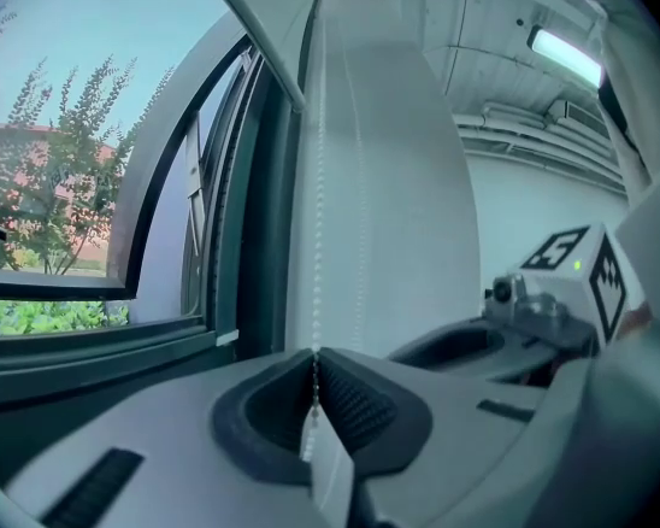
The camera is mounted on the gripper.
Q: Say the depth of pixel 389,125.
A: 21.5 cm
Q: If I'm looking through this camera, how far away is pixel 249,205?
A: 20.8 cm
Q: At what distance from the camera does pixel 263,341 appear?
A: 19.1 cm
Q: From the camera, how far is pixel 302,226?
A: 23.1 cm
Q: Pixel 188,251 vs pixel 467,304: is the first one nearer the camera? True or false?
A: false
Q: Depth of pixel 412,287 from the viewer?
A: 19.6 cm
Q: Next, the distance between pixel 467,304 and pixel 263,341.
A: 23.6 cm
